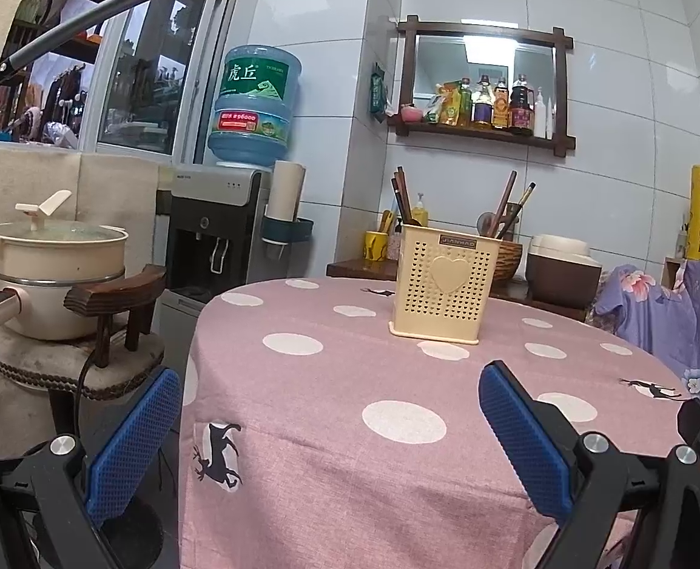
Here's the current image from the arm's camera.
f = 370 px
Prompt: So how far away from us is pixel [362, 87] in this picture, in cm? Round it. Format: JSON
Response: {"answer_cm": 114}

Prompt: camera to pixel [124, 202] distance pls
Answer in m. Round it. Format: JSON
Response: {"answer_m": 0.92}

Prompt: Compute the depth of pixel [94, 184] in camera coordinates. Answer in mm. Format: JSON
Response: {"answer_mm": 810}

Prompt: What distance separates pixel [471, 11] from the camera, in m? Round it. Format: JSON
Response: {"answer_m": 1.27}

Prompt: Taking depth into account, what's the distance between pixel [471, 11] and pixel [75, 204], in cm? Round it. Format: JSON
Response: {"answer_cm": 170}

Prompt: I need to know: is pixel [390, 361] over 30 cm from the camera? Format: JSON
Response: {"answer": true}

